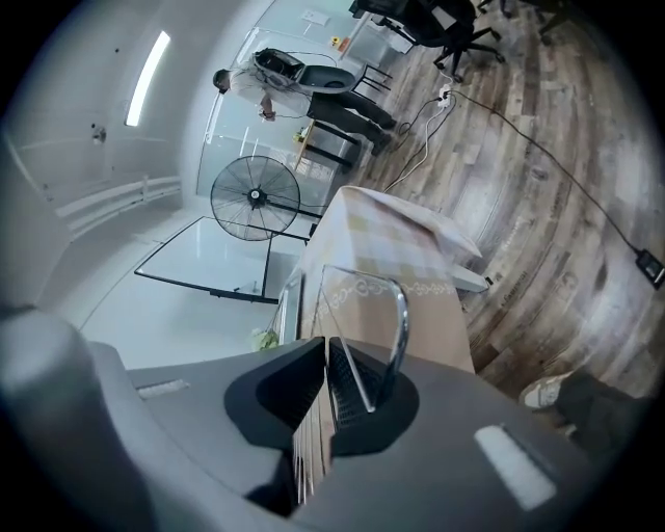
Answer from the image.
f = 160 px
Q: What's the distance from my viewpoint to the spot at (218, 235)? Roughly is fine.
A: Around 1.35 metres.
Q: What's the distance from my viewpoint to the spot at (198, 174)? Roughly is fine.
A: Around 2.00 metres.
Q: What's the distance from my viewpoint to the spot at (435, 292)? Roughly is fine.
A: Around 0.22 metres.
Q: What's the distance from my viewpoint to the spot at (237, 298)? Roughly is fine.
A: Around 0.86 metres.
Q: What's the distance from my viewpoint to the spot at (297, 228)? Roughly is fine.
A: Around 2.94 metres.
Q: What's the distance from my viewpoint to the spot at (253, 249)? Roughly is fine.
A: Around 1.37 metres.
